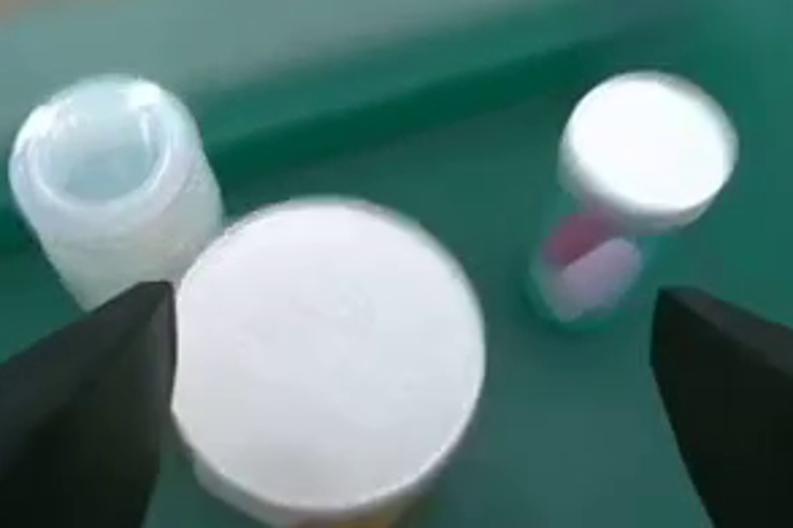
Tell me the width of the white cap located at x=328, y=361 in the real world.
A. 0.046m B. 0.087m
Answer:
A
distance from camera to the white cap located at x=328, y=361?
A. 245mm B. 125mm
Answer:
B
